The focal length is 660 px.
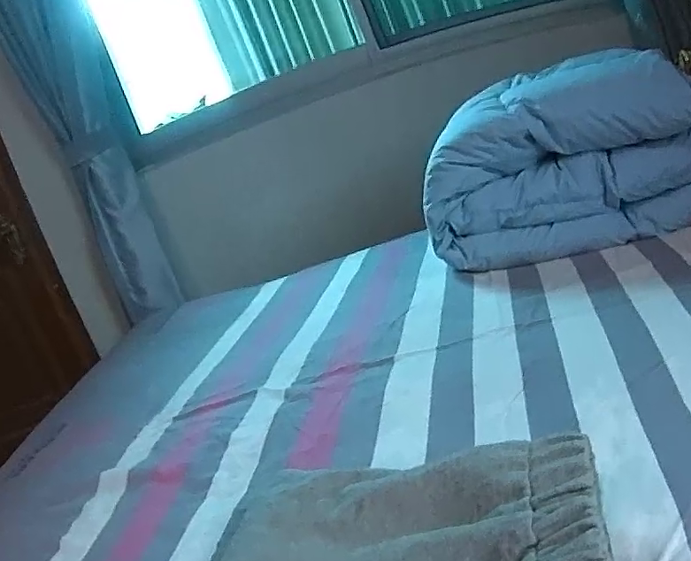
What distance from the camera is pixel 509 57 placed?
1645 millimetres

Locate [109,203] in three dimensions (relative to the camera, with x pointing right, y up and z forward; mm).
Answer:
(-656, 234, 1774)

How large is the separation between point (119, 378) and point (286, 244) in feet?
2.476

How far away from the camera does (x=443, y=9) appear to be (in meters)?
1.767

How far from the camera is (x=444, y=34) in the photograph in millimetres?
1671

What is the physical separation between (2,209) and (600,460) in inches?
77.04

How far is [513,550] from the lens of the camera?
34.4cm

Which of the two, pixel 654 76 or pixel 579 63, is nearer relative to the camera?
pixel 654 76

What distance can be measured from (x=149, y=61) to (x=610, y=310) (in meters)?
1.651

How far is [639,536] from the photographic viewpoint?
0.384 meters

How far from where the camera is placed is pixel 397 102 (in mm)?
1707

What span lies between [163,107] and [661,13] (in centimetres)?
143.5

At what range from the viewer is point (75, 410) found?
3.620 ft

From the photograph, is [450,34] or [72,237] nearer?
[450,34]

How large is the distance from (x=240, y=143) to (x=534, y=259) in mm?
1064

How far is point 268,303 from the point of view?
4.296 feet

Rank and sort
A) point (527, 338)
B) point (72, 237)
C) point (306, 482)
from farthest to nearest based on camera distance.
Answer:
point (72, 237)
point (527, 338)
point (306, 482)

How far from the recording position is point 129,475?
76.3 centimetres

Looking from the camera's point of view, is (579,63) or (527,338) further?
(579,63)

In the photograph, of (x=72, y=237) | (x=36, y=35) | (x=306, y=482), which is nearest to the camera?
(x=306, y=482)

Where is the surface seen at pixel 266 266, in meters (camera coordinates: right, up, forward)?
(-0.219, 0.041, 1.848)

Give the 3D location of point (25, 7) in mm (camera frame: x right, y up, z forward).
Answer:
(-880, 810, 1596)

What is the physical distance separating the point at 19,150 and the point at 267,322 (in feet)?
3.940
